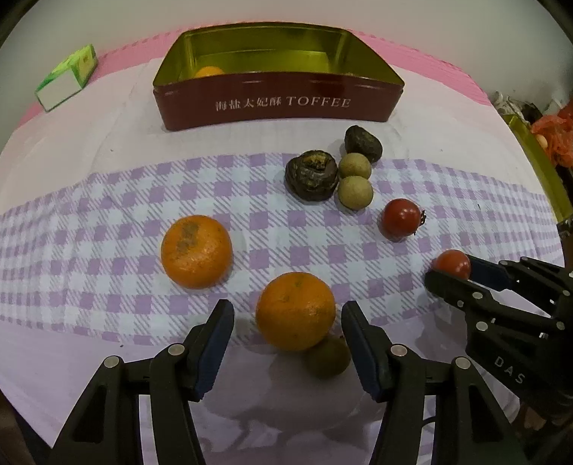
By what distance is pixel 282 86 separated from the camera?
0.539 feet

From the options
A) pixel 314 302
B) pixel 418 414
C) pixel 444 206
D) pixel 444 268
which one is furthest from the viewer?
pixel 444 206

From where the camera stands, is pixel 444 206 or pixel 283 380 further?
pixel 444 206

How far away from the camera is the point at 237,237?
0.487 ft

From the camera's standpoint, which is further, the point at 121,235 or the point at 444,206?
the point at 444,206

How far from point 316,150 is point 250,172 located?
5.2 centimetres

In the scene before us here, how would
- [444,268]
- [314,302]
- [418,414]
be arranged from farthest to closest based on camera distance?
[444,268] > [314,302] > [418,414]

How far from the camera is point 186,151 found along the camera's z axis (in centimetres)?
17.3

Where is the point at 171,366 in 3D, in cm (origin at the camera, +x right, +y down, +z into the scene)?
(-3.9, 4.5, 6.2)

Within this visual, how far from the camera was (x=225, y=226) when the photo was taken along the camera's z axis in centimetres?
15.0

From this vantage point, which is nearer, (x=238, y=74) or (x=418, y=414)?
(x=418, y=414)

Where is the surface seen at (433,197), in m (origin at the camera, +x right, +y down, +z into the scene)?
(0.135, -0.034, 0.181)

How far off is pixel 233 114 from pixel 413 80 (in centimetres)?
32.1

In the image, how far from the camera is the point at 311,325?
104 mm

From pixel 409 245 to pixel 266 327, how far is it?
4.83 inches

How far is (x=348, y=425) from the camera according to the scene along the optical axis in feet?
0.349

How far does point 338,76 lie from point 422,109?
6.80 inches

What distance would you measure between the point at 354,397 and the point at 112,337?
16.3 cm

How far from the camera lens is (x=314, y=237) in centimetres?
15.4

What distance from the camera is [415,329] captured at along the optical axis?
0.445 feet

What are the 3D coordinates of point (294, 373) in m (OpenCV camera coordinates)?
(0.005, 0.084, 0.119)

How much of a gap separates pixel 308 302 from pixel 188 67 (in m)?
0.322

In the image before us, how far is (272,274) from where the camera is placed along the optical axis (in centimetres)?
14.1
